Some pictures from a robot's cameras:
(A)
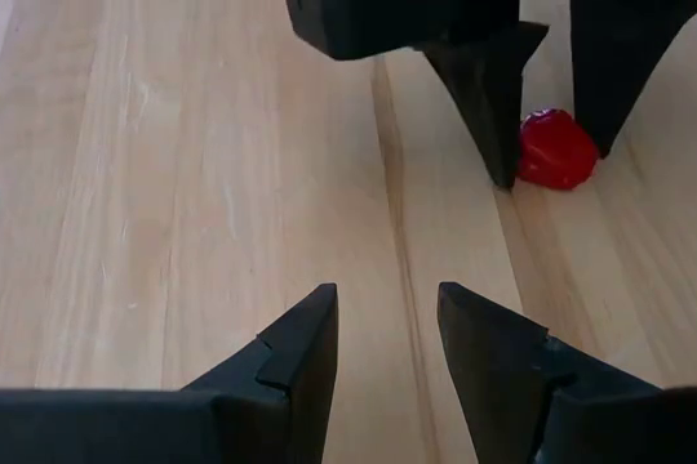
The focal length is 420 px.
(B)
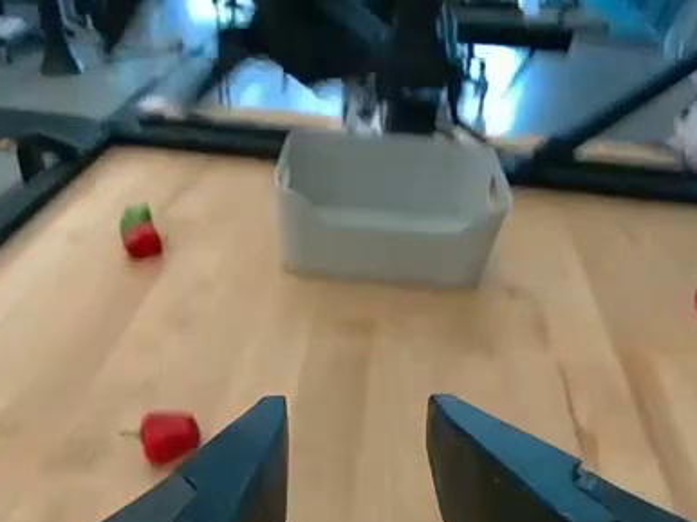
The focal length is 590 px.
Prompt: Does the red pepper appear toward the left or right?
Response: left

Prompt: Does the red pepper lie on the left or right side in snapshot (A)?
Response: right

